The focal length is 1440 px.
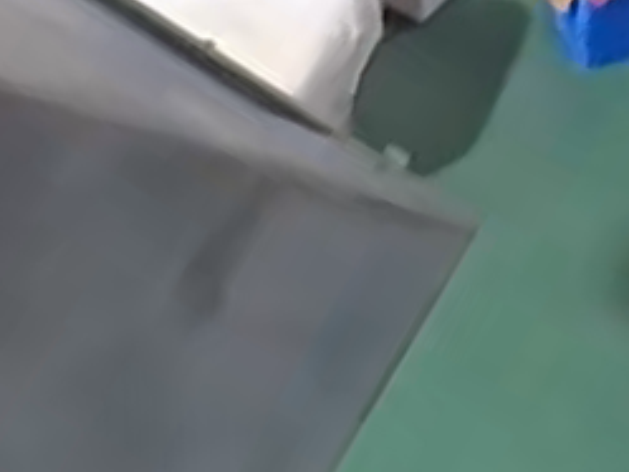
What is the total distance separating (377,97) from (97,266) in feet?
4.469

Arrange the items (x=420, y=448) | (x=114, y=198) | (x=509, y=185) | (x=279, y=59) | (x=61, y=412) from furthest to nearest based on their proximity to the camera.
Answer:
(x=509, y=185) > (x=279, y=59) > (x=420, y=448) > (x=61, y=412) > (x=114, y=198)

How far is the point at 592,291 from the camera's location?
158.5cm

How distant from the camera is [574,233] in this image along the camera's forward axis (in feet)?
5.289

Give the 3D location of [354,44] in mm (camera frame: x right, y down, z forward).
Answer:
(42, -198, 1486)

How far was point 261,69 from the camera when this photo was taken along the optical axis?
4.876 feet

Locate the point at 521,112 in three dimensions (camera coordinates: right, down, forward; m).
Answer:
(0.234, -0.140, 1.621)

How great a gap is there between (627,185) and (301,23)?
42.0cm

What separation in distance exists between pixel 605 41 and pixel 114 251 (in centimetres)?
133.6

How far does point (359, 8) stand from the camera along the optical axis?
147.1 centimetres

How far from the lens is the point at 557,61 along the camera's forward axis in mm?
1610

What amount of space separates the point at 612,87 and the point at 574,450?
506 millimetres

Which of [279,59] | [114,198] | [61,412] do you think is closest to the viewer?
[114,198]

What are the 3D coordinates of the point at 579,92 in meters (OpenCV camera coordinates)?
(0.298, -0.162, 1.610)

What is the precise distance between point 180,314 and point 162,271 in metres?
0.022

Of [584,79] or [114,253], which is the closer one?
[114,253]

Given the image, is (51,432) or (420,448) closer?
(51,432)

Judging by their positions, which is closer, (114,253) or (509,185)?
(114,253)

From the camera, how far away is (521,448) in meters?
1.265

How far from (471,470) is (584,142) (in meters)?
0.507

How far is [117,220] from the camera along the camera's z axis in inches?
12.86

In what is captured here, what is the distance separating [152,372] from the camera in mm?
377

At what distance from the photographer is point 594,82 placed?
160.8 cm
